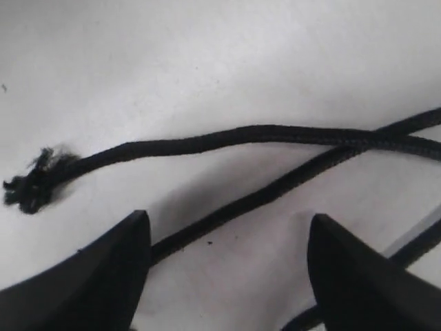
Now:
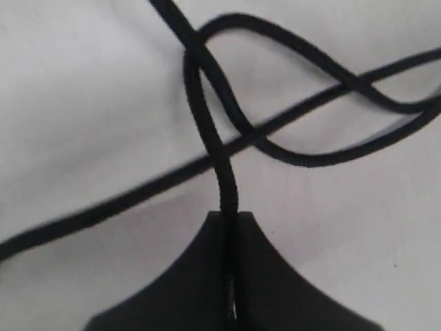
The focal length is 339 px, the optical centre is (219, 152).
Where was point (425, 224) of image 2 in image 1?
out of view
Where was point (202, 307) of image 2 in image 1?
on the gripper
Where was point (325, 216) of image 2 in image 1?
out of view
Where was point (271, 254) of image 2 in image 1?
on the gripper
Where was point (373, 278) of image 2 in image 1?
out of view
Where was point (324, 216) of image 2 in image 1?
out of view
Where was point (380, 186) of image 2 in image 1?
out of view
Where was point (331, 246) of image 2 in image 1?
out of view
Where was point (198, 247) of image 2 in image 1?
on the gripper
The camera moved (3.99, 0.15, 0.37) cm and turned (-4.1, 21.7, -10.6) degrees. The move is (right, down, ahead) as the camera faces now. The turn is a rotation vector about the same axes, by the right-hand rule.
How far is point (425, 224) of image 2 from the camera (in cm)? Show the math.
Match in image 1: out of view, so can't triangulate
Estimated depth: about 23.0 cm
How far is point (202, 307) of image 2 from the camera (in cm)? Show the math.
Match in image 1: it moves with the camera, so can't triangulate
Estimated depth: about 6.1 cm
